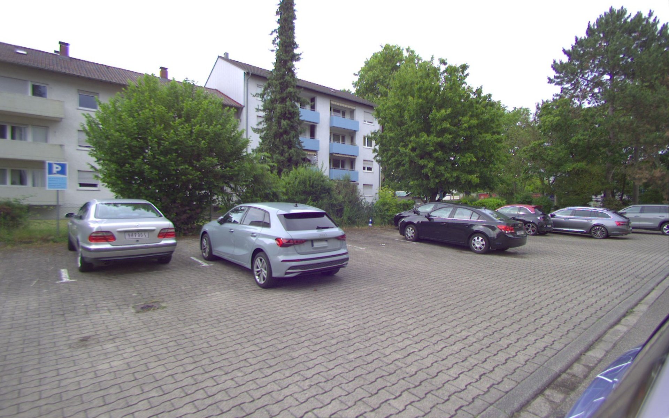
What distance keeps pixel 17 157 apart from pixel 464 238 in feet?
85.3

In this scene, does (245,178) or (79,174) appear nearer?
(245,178)

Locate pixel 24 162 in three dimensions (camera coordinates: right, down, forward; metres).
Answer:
(-20.01, -2.66, 22.65)

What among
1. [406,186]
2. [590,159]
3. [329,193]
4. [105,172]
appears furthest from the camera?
[590,159]

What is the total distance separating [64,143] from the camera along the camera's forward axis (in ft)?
78.5

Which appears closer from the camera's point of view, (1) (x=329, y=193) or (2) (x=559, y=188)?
(1) (x=329, y=193)

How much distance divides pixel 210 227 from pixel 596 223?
18.5 metres

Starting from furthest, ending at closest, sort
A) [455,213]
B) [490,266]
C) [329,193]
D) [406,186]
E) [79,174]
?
[79,174]
[406,186]
[329,193]
[455,213]
[490,266]

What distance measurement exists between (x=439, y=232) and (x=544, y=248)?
3.67m

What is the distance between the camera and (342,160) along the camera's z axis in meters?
41.5

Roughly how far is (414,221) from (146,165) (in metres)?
9.34

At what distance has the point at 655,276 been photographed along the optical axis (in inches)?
289

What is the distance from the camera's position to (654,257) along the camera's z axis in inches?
398

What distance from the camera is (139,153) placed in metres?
11.2

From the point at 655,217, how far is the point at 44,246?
2758 cm

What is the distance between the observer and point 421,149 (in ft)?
65.7

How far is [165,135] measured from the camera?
10.9 m

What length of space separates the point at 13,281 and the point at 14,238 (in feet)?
15.7

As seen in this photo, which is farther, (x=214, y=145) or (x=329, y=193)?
(x=329, y=193)

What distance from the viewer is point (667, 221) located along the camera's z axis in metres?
19.1

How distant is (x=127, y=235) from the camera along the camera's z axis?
6556 mm

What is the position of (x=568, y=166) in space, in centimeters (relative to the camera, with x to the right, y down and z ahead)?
(1765, -273, 2558)

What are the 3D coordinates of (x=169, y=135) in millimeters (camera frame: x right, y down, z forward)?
(-4895, -2036, 10549)
